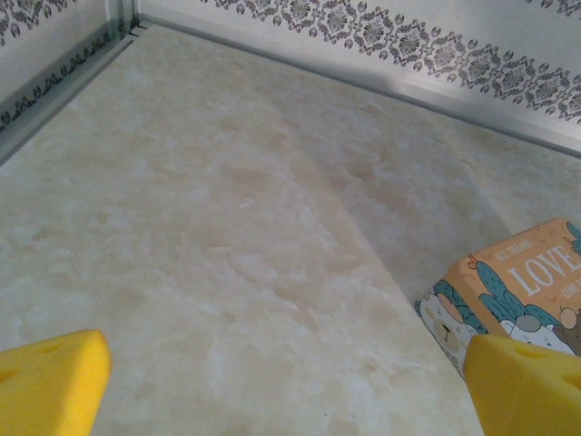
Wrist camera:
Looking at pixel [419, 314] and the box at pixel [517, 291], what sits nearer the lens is the box at pixel [517, 291].
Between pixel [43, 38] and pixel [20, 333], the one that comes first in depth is pixel [20, 333].
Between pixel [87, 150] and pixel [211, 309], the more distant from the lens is pixel [87, 150].
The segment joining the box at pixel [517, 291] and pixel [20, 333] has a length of 374 mm.
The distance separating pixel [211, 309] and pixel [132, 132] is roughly 230 mm.
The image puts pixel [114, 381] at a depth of 243 mm.
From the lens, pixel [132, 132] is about 398 mm away.
